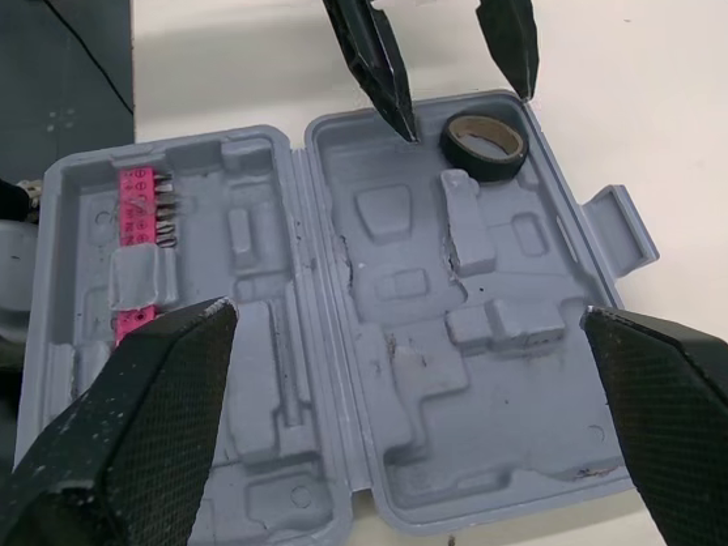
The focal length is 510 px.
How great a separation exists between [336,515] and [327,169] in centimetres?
16.6

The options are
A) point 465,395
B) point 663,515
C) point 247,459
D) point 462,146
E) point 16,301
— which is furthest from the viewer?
point 16,301

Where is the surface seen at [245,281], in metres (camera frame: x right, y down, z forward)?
(-0.055, 0.004, 0.236)

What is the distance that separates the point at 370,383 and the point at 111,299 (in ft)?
0.383

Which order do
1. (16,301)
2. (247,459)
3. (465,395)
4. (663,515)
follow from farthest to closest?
(16,301) → (465,395) → (247,459) → (663,515)

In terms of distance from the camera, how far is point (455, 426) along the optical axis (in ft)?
0.683

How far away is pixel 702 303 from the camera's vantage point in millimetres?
238

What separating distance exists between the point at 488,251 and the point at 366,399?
8.8 centimetres

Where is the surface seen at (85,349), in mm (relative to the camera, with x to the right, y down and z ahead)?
(-116, 32, 212)

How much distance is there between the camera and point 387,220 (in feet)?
0.823

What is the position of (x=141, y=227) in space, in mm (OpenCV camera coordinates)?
(-103, -21, 238)

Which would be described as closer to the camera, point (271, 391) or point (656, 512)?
point (656, 512)

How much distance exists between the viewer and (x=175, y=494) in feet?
0.229

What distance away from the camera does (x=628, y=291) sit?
242 mm

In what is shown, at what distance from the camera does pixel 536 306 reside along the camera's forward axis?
0.712 ft

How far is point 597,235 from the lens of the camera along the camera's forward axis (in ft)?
0.748

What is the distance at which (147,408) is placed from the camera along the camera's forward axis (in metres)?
0.063

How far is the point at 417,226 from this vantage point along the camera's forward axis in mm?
251

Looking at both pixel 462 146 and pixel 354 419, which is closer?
pixel 354 419

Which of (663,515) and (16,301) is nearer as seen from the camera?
(663,515)

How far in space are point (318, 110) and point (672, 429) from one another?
26.2 cm

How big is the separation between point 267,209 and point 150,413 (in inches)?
7.75

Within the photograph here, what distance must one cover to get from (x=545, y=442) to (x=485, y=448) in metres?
0.025
